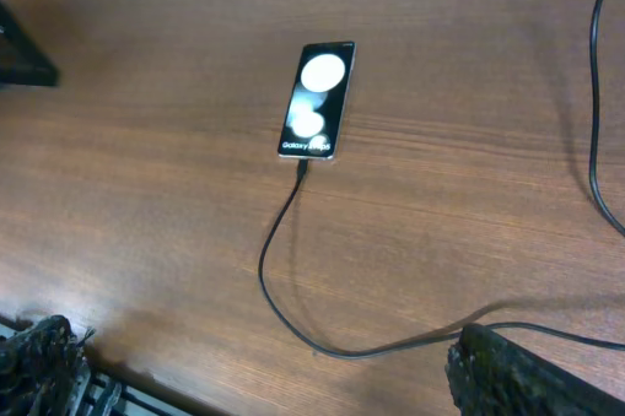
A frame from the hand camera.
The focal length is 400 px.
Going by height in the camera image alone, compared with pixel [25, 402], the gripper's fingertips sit higher.
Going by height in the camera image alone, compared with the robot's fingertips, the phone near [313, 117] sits higher.
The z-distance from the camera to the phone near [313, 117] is 19 in.
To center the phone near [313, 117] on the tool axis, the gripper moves 2 in to the right and 2 in down.
